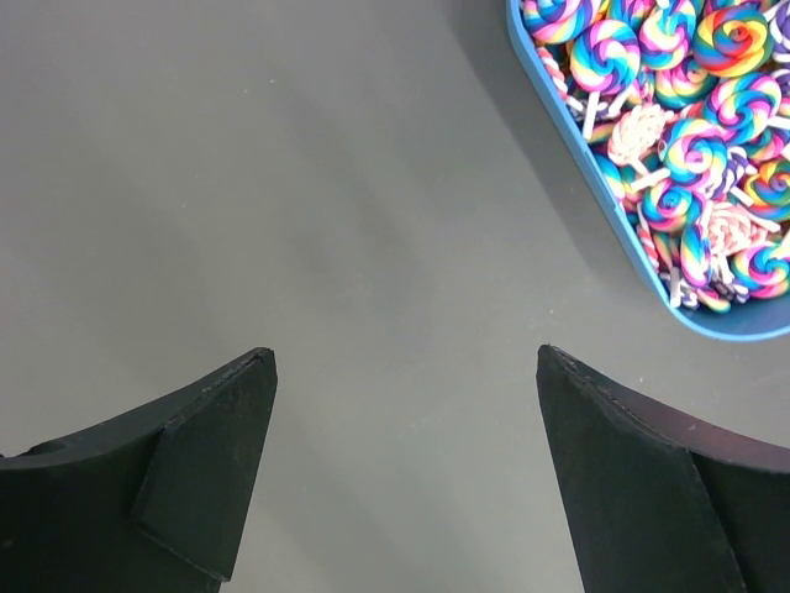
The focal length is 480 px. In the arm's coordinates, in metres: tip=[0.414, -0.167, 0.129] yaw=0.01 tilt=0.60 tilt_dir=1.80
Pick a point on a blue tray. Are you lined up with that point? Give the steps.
Blue tray: at (758, 320)
Where the gripper would land if lowered straight down: (437, 275)
Error right in the picture ≈ 0.140 m
Error up in the picture ≈ -0.008 m
Picture right, in the arm's axes = (cos(yaw), sin(yaw)) = (cos(0.01), sin(0.01)) = (1.000, 0.010)
Picture up, in the arm's axes = (-sin(yaw), cos(yaw)) = (-0.010, 1.000)
Move = error right × picture right + error up × picture up = 0.140 × (1.000, 0.010) + (-0.008) × (-0.010, 1.000) = (0.140, -0.007) m
New position = tip + move = (0.414, -0.167) + (0.140, -0.007) = (0.554, -0.174) m
Length of the move = √(0.140² + (-0.007)²) = 0.140 m
Lined up (within 0.02 m)? 0.140 ≥ 0.02, so no
